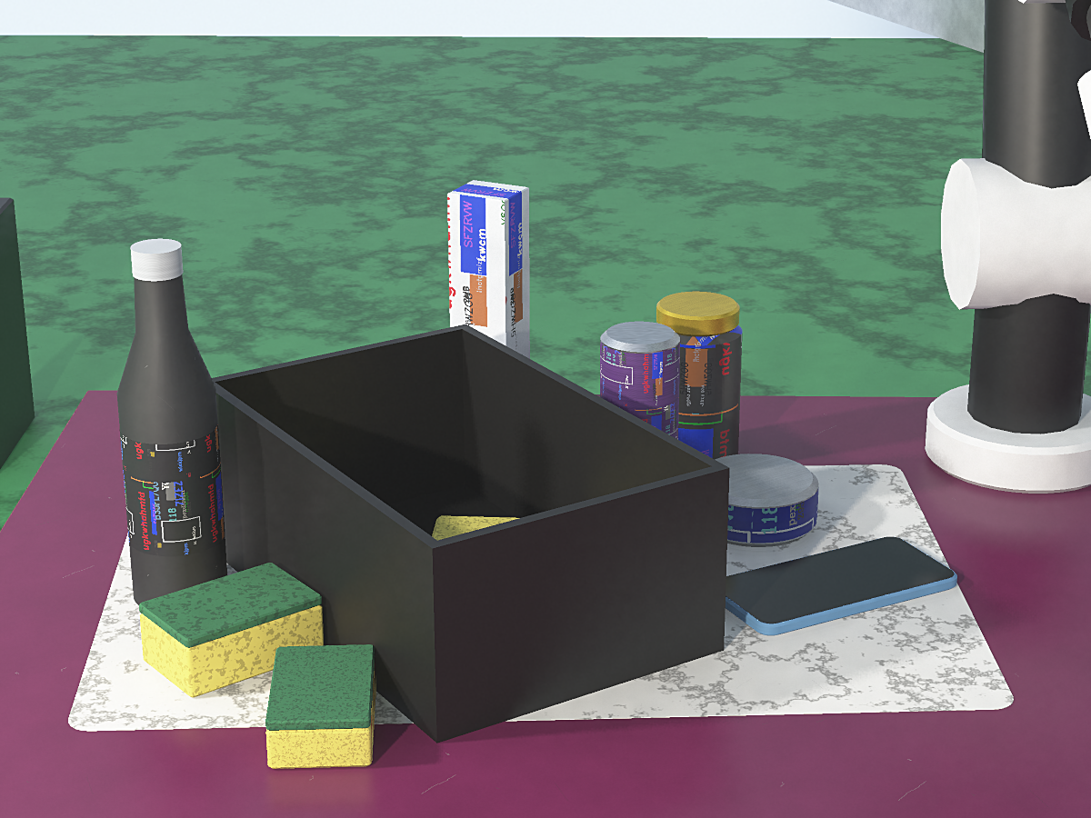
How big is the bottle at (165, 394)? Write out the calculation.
True size: about 22.0 cm
Edge pixels: (154, 239), (181, 589)
Size in pixels = sqrt((181 - 154)^2 + (589 - 239)^2) = 351 px
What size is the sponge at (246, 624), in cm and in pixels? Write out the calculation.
True size: about 11.0 cm
Edge pixels: (143, 657), (321, 601)
Size in pixels = sqrt((321 - 143)^2 + (657 - 601)^2) = 187 px
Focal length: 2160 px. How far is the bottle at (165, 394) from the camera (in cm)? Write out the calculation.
Depth = focal length * true size / size in pixels = 2160 * 22.0 / 351 = 135.4 cm
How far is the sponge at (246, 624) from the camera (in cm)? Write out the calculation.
Depth = focal length * true size / size in pixels = 2160 * 11.0 / 187 = 127.1 cm
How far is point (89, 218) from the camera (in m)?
4.257
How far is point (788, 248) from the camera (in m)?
4.065
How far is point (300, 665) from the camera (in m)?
1.226
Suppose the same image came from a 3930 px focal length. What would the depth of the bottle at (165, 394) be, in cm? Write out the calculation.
Depth = focal length * true size / size in pixels = 3930 * 22.0 / 351 = 246.3 cm
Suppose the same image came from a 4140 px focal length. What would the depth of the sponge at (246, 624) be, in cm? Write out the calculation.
Depth = focal length * true size / size in pixels = 4140 * 11.0 / 187 = 243.5 cm
